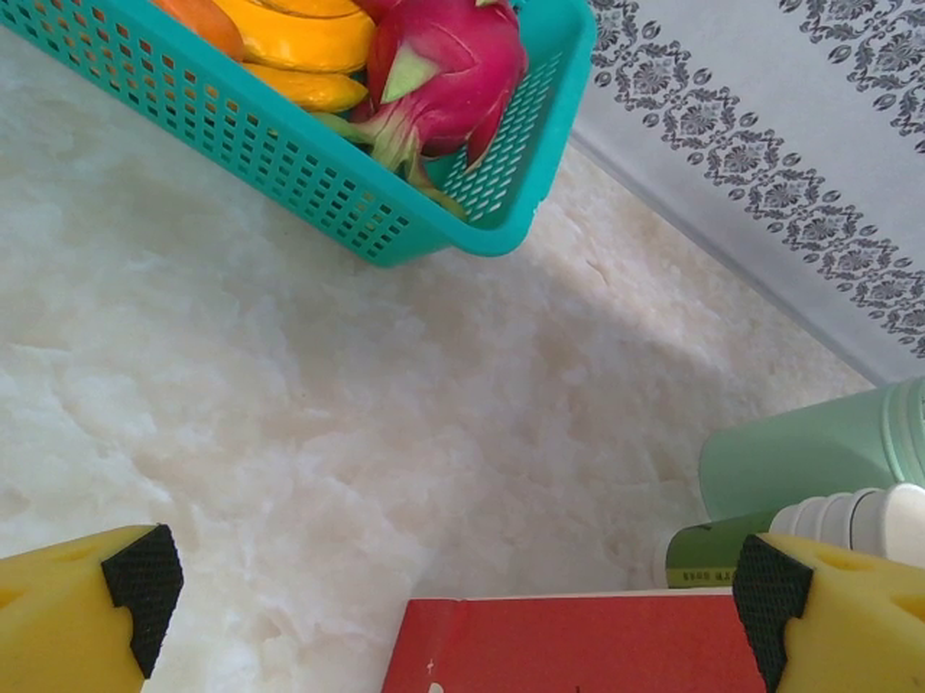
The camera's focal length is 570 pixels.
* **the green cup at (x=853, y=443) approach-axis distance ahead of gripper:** 229 mm.
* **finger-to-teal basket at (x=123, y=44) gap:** 284 mm.
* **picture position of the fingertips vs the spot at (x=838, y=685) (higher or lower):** Higher.
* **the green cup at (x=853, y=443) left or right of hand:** Right.
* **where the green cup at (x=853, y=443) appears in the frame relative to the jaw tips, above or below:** Above.
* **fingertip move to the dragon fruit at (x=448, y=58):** Left: 5 mm, up: 81 mm and forward: 293 mm.
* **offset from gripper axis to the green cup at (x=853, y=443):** Right: 253 mm and down: 139 mm.
